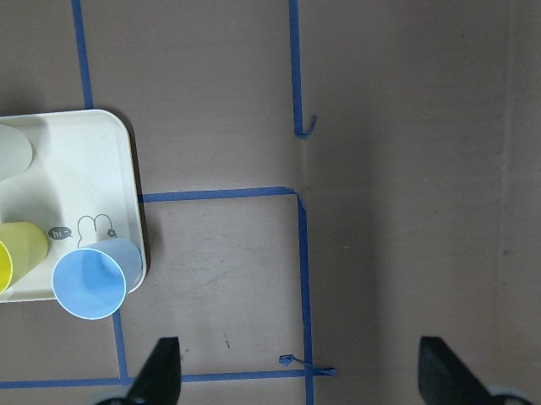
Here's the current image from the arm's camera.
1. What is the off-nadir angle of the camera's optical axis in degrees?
10
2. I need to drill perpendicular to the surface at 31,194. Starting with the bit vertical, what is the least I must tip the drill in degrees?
1
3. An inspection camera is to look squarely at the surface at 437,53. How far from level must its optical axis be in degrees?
90
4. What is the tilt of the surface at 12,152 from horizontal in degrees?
82
